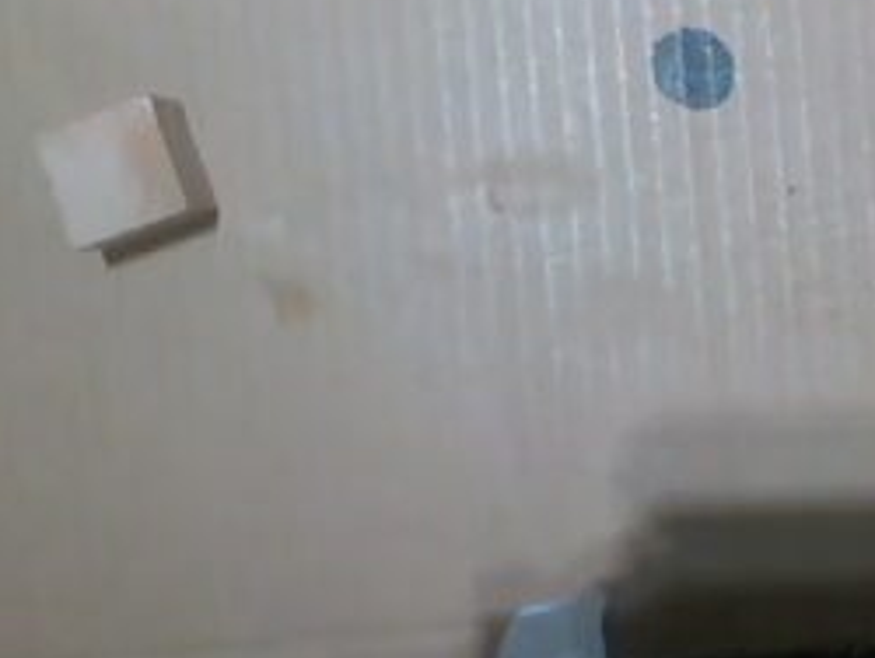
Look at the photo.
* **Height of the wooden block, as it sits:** 2.9 cm
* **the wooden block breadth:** 3.5 cm
